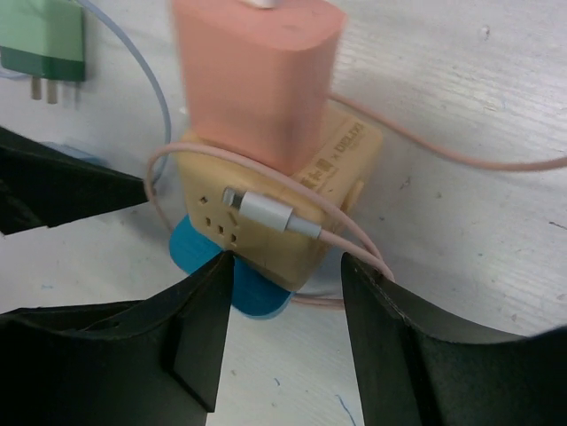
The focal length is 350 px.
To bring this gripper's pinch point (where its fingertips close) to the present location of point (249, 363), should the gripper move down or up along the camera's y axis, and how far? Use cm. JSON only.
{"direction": "down", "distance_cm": 7.3}

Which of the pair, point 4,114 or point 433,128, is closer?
point 433,128

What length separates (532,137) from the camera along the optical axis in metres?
0.14

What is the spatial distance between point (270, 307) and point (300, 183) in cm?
6.2

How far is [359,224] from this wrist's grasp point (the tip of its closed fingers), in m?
0.04

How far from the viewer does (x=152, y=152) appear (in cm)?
21.3

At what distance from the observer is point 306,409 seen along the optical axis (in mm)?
208

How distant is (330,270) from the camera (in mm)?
182

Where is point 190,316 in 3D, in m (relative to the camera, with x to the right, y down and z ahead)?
(-0.024, 0.023, 0.084)

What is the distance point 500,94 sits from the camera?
5.40 inches

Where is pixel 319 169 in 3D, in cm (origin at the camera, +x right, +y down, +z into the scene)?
(1.0, -1.7, 11.7)

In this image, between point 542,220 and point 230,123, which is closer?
point 230,123

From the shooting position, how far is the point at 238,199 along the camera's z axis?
0.356ft

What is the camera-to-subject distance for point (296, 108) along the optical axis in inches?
3.63

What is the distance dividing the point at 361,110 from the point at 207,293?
0.11m

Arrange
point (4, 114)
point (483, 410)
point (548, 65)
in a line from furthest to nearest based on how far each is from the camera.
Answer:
1. point (4, 114)
2. point (548, 65)
3. point (483, 410)

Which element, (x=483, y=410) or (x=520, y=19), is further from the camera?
(x=520, y=19)

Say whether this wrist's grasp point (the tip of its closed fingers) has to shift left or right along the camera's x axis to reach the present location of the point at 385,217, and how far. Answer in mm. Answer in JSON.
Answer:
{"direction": "right", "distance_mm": 47}

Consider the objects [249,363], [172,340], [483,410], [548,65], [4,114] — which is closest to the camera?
[483,410]

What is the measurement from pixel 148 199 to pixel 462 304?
171 millimetres

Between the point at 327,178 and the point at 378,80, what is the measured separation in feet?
0.22

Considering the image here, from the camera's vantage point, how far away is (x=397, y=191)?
16.1cm

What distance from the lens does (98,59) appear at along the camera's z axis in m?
0.21

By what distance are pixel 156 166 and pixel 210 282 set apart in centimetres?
13.2

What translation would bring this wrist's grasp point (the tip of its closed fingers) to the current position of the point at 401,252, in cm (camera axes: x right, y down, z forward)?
(5.4, -0.2, 1.7)

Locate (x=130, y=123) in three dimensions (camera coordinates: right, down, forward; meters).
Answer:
(-0.100, -0.059, 0.216)

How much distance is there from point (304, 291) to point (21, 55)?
0.21 metres
